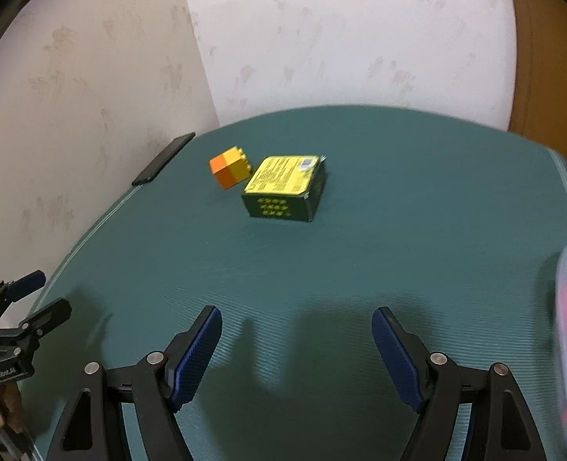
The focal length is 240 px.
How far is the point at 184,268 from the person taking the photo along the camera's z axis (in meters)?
0.216

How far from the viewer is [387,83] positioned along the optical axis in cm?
45.2

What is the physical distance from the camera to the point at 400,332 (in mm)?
82

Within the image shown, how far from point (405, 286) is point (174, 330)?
0.183 meters

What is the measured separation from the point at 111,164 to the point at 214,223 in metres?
0.317

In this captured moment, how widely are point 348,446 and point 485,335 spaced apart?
118 mm

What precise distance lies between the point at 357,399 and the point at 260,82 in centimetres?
66.5

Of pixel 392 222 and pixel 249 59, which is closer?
pixel 392 222

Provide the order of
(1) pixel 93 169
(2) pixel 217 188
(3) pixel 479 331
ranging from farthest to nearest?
(1) pixel 93 169 → (2) pixel 217 188 → (3) pixel 479 331

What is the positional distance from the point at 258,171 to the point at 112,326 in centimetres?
21.9

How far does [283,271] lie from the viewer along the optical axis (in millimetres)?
191

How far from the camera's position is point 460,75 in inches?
14.01

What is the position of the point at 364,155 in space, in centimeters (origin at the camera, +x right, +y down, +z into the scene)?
(9.2, -8.7, 25.7)

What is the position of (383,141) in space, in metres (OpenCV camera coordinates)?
(0.120, -0.109, 0.260)

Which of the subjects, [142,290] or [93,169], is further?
[93,169]

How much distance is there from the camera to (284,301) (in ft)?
0.564

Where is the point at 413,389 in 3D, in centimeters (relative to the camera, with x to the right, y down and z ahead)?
(4.1, 5.0, 5.7)

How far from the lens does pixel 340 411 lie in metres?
0.110

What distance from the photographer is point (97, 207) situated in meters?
0.359

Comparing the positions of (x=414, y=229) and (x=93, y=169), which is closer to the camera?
(x=414, y=229)

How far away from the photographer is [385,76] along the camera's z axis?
44.2 cm

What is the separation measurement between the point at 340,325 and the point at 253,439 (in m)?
0.097

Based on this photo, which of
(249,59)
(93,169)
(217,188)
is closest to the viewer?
(217,188)
